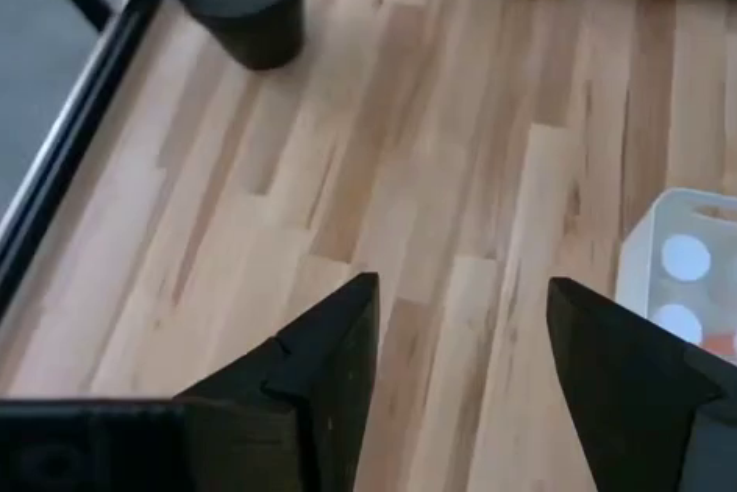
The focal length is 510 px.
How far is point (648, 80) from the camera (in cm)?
50.7
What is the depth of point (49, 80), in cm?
145.6
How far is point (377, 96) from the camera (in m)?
0.497
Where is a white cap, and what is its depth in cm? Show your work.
Position in the image: (683, 249)
Endpoints: (661, 257), (709, 257)
Apparent size = 709 - 661 = 48 px
Real size ≈ 3.5 cm
Distance from the camera = focal length × real size / apparent size = 510 × 3.5 / 48 = 37.2 cm
